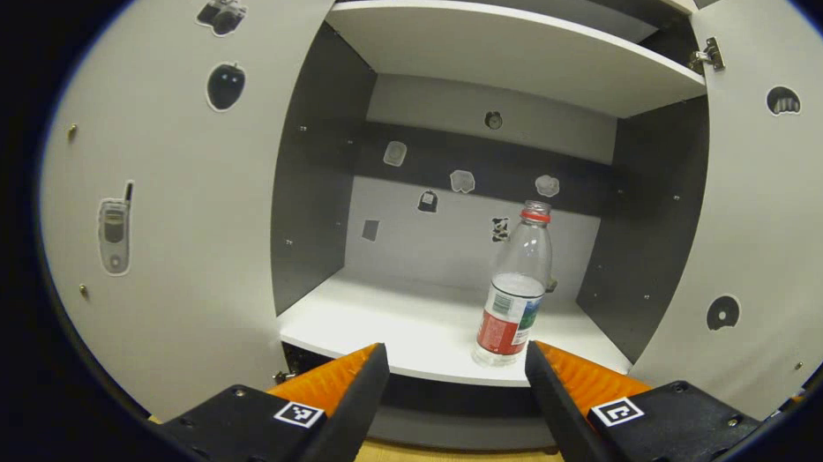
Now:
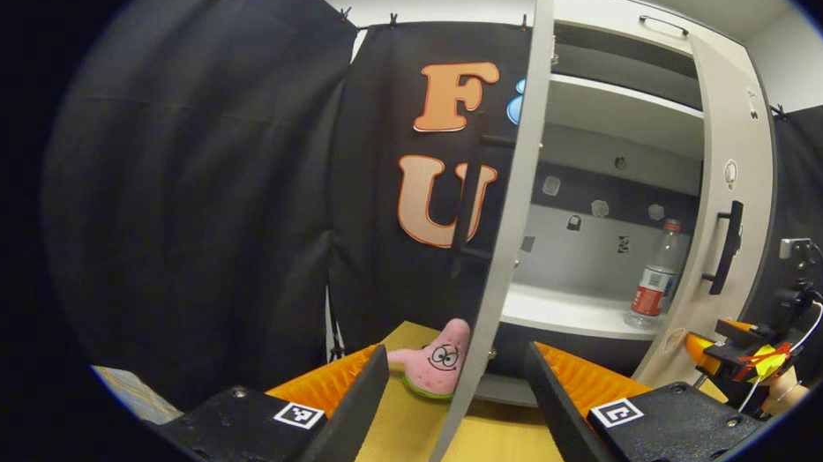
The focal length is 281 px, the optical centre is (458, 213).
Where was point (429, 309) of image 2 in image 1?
hidden
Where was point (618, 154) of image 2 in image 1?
[491, 108]
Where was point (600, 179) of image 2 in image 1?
[466, 143]
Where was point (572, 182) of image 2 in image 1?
[426, 149]
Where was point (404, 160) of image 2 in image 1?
hidden
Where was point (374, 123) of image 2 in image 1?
hidden
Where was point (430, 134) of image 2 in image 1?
hidden
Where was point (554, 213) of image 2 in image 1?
[399, 189]
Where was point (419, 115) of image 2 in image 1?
hidden
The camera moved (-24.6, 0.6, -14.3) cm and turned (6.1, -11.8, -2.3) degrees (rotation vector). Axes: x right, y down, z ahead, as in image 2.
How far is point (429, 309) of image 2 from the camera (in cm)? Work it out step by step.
Match in image 1: hidden, so can't triangulate
Depth ≈ 92.5 cm
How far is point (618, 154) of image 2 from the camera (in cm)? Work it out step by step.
Match in image 1: (491, 108)
Lens distortion: too large to triangulate
Depth ≈ 65.0 cm
